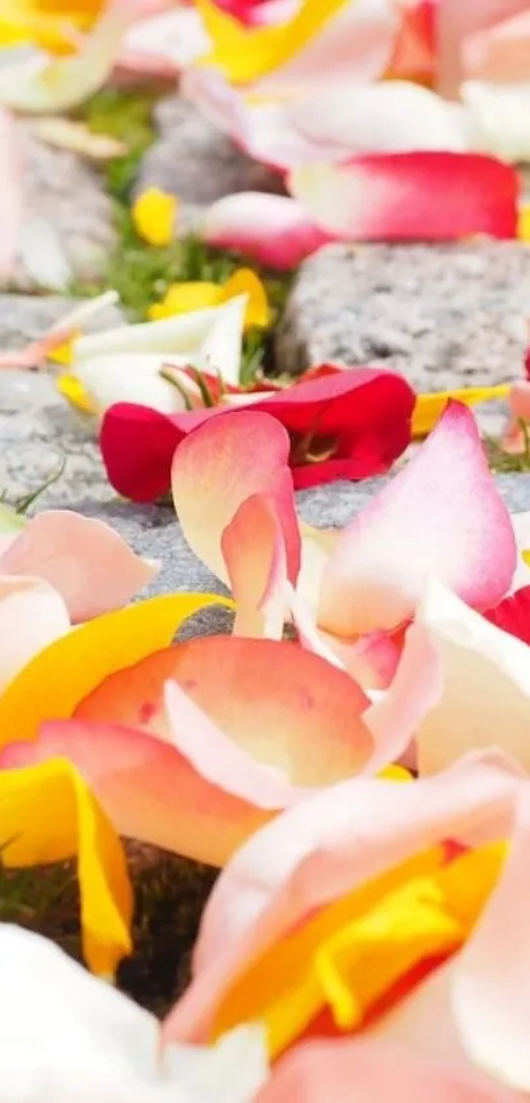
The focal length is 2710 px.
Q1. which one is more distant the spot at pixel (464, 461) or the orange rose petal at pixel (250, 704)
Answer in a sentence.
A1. The spot at pixel (464, 461) is further away.

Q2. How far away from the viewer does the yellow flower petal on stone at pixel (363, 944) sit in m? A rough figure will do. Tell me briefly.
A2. Maybe 0.37 m.

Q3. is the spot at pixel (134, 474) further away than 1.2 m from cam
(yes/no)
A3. no

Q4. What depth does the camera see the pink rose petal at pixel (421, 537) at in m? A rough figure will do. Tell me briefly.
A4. Estimated at 0.49 m.

